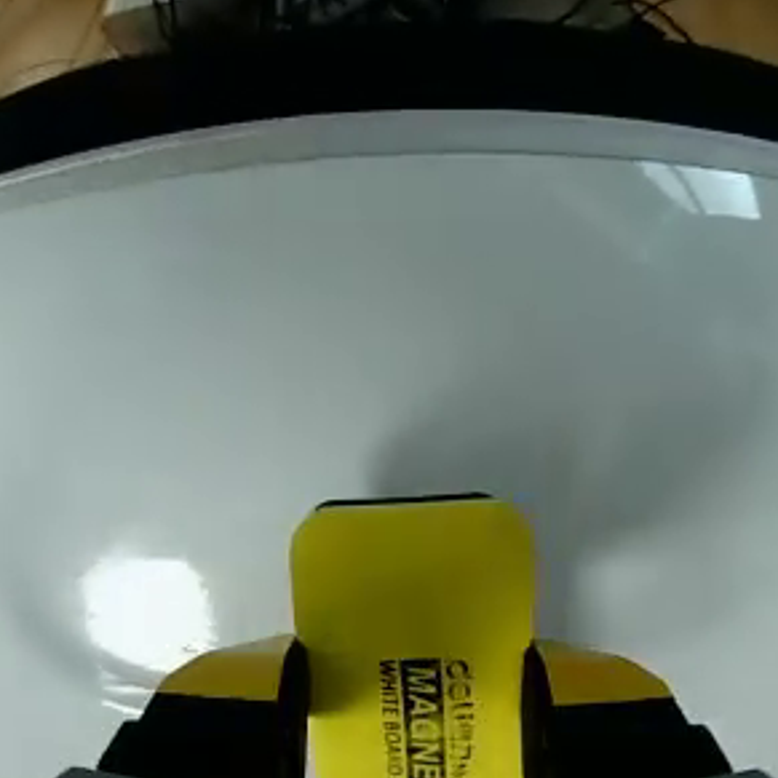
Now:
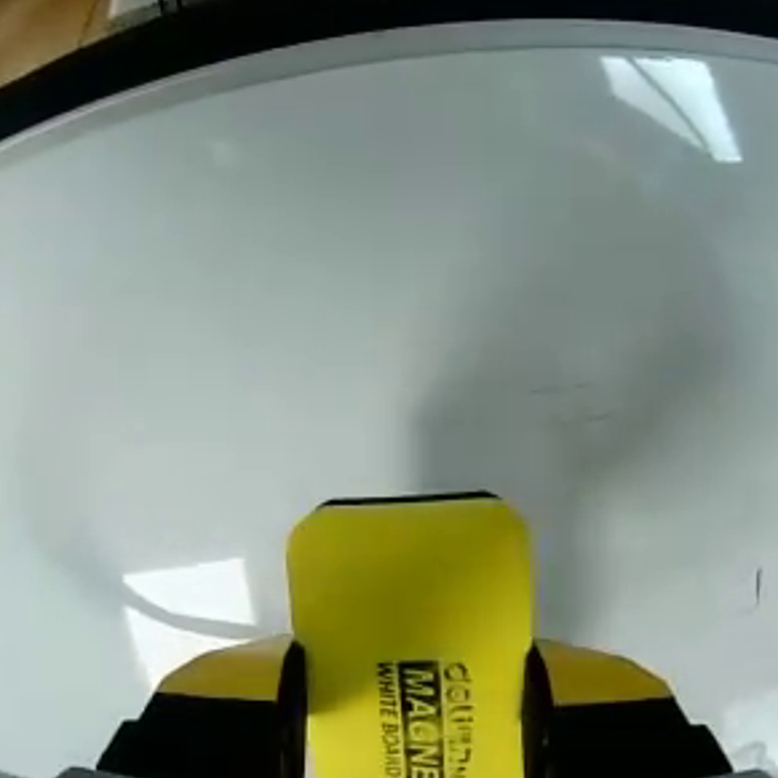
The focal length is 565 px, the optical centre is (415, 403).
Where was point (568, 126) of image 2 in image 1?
[425, 271]
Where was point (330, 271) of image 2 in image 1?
[123, 434]
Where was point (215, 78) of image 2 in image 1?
[51, 179]
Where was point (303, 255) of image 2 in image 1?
[100, 411]
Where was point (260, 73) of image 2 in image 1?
[92, 178]
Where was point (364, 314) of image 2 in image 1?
[152, 489]
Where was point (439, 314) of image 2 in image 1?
[227, 502]
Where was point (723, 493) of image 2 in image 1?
hidden
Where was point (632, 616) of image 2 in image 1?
out of view
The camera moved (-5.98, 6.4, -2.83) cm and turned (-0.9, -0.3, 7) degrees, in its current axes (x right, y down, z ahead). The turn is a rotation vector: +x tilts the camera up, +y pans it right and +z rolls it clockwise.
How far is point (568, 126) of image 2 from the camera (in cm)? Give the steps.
Match in image 1: (425, 271)
Lens distortion: too large to triangulate
Depth by eye ~ 19.3 cm
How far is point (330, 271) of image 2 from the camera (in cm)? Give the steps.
Match in image 1: (123, 434)
Lens distortion: too large to triangulate
Depth by eye ~ 19.0 cm
